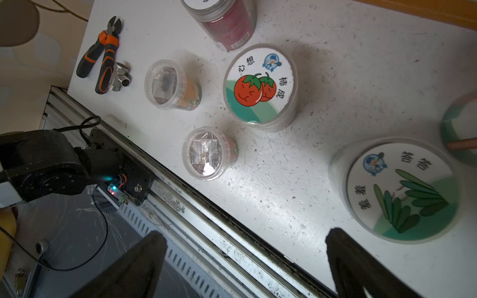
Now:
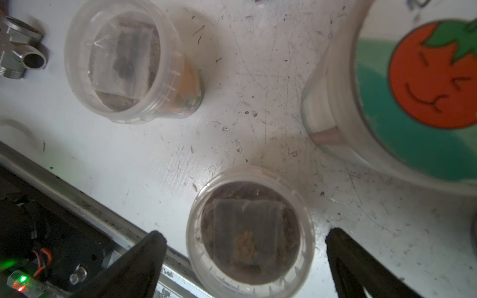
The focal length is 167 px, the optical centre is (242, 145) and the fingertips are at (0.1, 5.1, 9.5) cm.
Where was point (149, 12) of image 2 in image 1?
[174, 66]
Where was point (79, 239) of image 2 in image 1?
[139, 170]
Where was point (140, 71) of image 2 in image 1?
[170, 88]
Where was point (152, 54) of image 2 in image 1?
[174, 82]
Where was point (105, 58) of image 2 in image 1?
[158, 83]
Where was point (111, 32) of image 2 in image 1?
[161, 73]
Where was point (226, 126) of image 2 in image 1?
[211, 114]
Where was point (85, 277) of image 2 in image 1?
[141, 190]
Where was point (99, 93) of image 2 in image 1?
[154, 97]
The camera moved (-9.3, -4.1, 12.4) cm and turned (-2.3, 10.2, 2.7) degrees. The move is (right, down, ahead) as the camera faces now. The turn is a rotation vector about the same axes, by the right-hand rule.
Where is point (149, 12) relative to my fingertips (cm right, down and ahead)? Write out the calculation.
Same point in image 1: (174, 66)
Lens distortion: small, but non-square pixels can throw off triangulation
Estimated depth ≈ 9.3 cm
Right of the camera ≈ -5.2 cm
Down from the camera ≈ -7.0 cm
From the fingertips = (right, down, depth) - fingertips = (-5.2, -7.0, 9.3) - (0.1, 5.1, 9.5) = (-5.3, -12.1, -0.2) cm
Would the fingertips close on that exact spot? no
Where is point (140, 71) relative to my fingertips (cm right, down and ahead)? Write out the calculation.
Same point in image 1: (170, 88)
Lens distortion: small
Corrected for the turn = (170, 88) rotated by (2.3, -10.2, -2.7) degrees = (127, 79)
Disparity in x = 127 - 140 = -13 px
Pixels from centre = 127 - 242 = -115 px
Depth = (focal length × move right - pixels from centre × move ahead) / disparity = (167 × (-9.3) - (-115) × 12.4) / (-13) = (-1553.1 - (-1426)) / (-13) = -127.1 / (-13) = 9.8 cm
Right of the camera ≈ -5.9 cm
Down from the camera ≈ -4.1 cm
From the fingertips = (right, down, depth) - fingertips = (-5.9, -4.1, 9.8) - (0.1, 5.1, 9.5) = (-6.0, -9.2, 0.3) cm
Would the fingertips close on that exact spot? no
